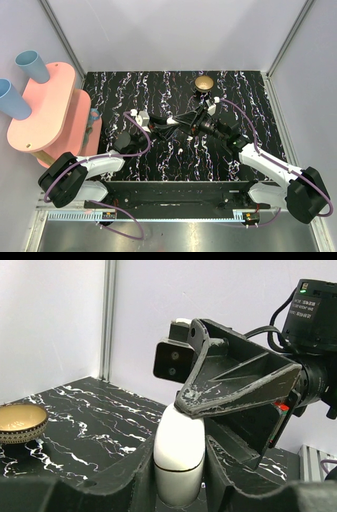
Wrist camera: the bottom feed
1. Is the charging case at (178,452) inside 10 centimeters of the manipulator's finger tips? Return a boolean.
True
